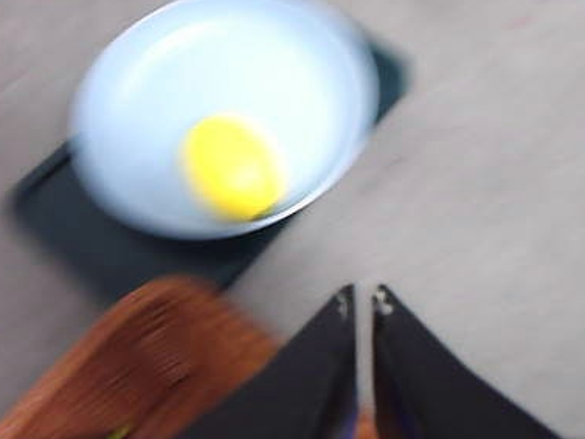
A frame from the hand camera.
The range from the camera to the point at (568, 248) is 44.6 centimetres.
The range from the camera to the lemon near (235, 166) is 44.9 centimetres.
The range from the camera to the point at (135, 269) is 47.9 centimetres.
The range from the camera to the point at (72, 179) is 51.8 centimetres.
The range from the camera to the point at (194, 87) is 53.8 centimetres.
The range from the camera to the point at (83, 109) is 50.8 centimetres.
